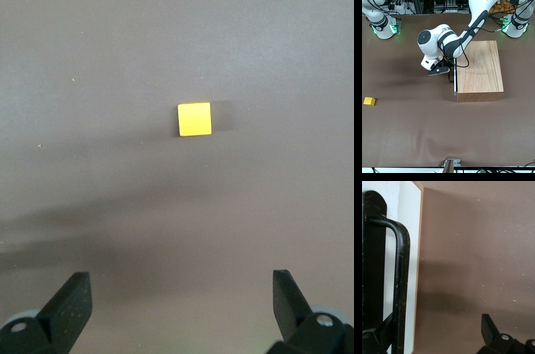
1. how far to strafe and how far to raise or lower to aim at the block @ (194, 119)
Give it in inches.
Correction is 0.0 inches to the right and 3.6 inches up.
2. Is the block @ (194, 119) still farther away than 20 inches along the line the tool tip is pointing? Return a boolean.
False
